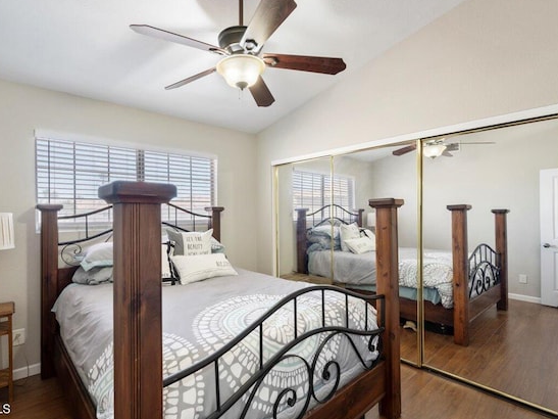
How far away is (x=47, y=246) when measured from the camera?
7.65ft

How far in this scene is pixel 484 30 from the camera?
2.26 metres

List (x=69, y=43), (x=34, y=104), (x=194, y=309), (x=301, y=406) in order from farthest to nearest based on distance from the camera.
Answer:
(x=34, y=104) → (x=69, y=43) → (x=194, y=309) → (x=301, y=406)

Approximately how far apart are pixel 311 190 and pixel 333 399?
7.60ft

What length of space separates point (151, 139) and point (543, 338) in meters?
3.64

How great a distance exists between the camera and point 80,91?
2.56 m

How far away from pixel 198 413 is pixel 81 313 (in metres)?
1.18

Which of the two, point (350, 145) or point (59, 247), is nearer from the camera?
point (59, 247)

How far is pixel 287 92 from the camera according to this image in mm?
3205

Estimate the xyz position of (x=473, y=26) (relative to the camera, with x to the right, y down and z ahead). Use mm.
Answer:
(1425, -1346, 2303)

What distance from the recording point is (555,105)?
78.5 inches

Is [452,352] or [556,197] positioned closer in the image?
[556,197]

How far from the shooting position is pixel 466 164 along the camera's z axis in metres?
2.47

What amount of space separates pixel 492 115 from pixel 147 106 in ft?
9.77

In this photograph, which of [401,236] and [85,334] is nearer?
[85,334]

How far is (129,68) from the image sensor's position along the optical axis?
238 centimetres

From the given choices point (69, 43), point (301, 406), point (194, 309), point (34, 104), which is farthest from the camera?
point (34, 104)

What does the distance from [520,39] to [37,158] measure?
12.3 feet

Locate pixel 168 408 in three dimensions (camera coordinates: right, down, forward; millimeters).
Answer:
(-374, 670, 996)

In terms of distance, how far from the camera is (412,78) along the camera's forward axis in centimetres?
264

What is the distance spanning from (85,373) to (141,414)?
0.85 meters

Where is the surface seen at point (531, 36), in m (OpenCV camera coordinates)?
(1.65, -1.14, 2.08)

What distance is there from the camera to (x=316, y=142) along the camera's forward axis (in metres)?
3.40
